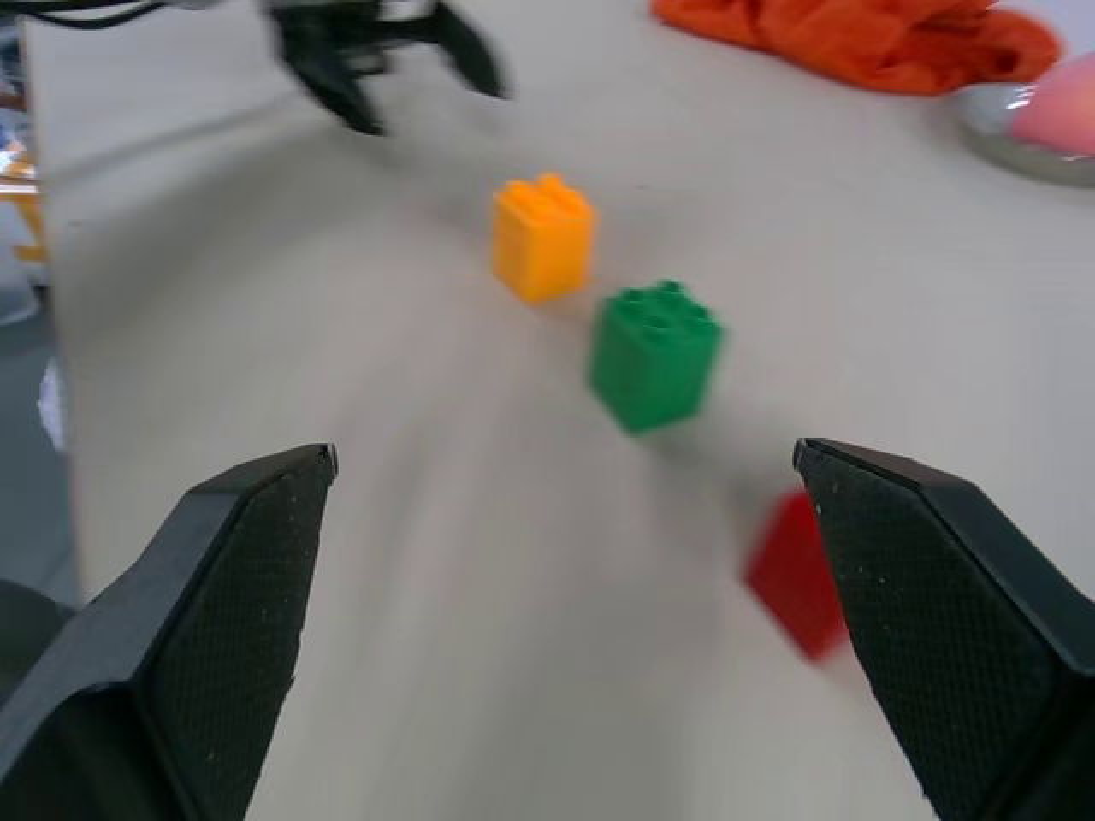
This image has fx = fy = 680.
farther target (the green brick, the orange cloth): orange cloth
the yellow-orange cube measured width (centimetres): 4.3
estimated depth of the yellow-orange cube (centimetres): 27.0
